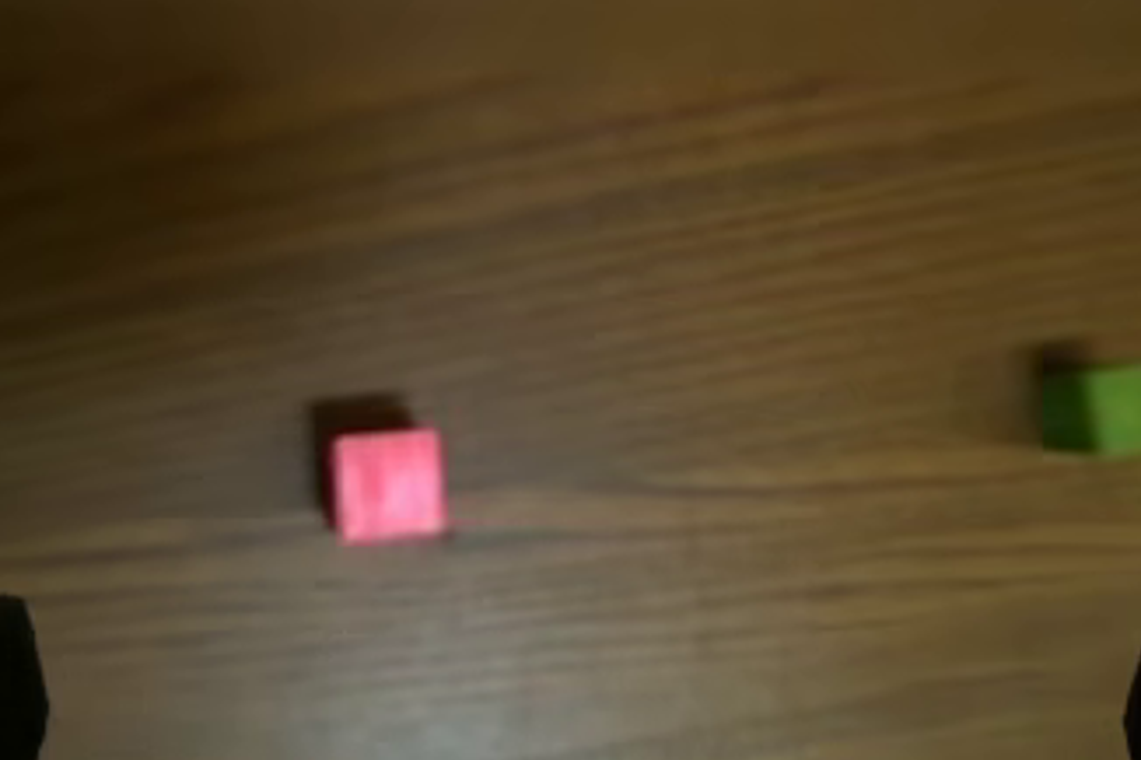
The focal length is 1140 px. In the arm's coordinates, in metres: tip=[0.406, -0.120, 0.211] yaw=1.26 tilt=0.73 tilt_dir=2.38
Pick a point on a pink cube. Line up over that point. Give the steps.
Pink cube: at (390, 478)
Where the gripper would land: (319, 521)
Gap right in the image ≈ 0.015 m
Gap up in the image ≈ 0.012 m
Image right, in the arm's axes = (cos(yaw), sin(yaw)) = (cos(1.26), sin(1.26)) = (0.306, 0.952)
Image up, in the arm's axes = (-sin(yaw), cos(yaw)) = (-0.952, 0.306)
Move = gap right * image right + gap up * image up = 0.015 * (0.306, 0.952) + 0.012 * (-0.952, 0.306) = (-0.007, 0.018) m
New position = tip + move = (0.406, -0.120) + (-0.007, 0.018) = (0.399, -0.102) m
Distance to move = sqrt((-0.007)^2 + 0.018^2) = 0.019 m
Lined up to begin with (within 0.02 m)? 0.019 < 0.02, so yes
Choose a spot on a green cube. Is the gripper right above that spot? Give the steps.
Green cube: at (1104, 404)
Where the gripper would land: (319, 521)
Gap right in the image ≈ 0.239 m
Gap up in the image ≈ 0.040 m
Image right, in the arm's axes = (cos(yaw), sin(yaw)) = (cos(1.26), sin(1.26)) = (0.306, 0.952)
Image up, in the arm's axes = (-sin(yaw), cos(yaw)) = (-0.952, 0.306)
Move = gap right * image right + gap up * image up = 0.239 * (0.306, 0.952) + 0.040 * (-0.952, 0.306) = (0.035, 0.240) m
New position = tip + move = (0.406, -0.120) + (0.035, 0.240) = (0.441, 0.120) m
Distance to move = sqrt(0.035^2 + 0.240^2) = 0.243 m
Lined up (within 0.02 m)? 0.243 >= 0.02, so no
